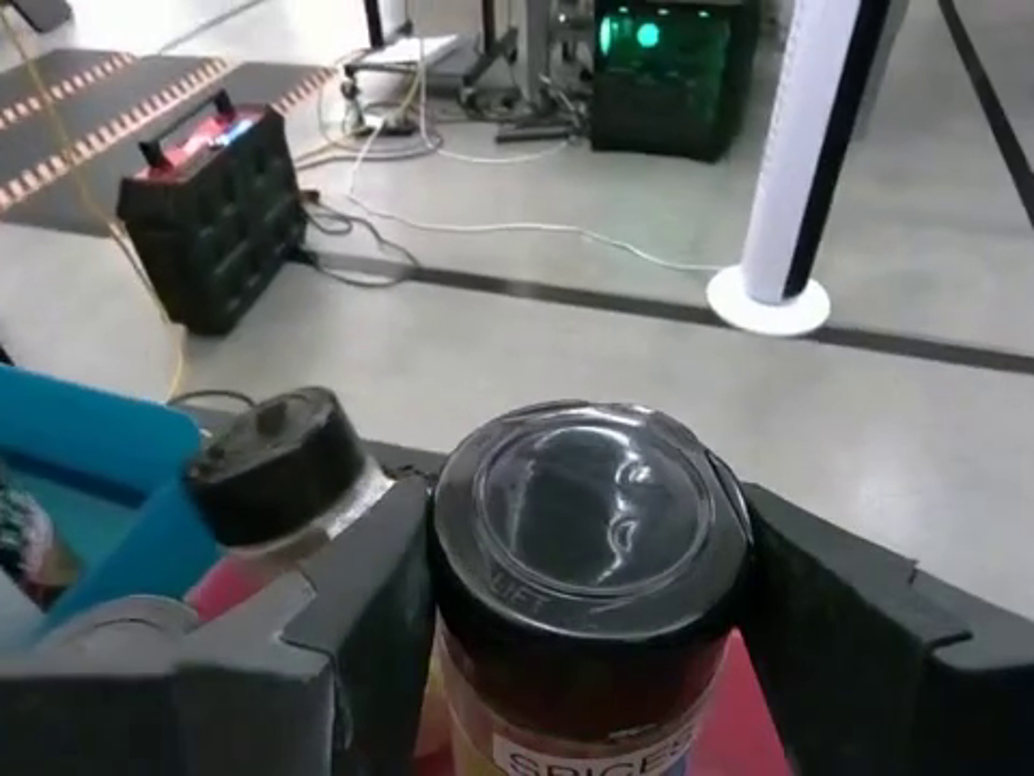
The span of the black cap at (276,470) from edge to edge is 4 cm.
